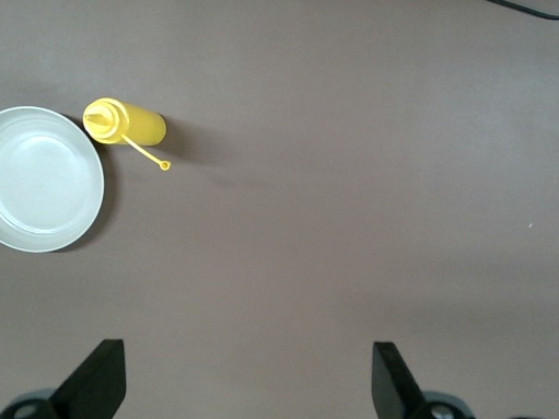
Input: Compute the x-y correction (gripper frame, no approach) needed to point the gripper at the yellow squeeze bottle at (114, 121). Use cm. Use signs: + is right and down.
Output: (-15.6, -10.5)
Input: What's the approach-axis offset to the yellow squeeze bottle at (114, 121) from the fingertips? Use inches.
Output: 11.1
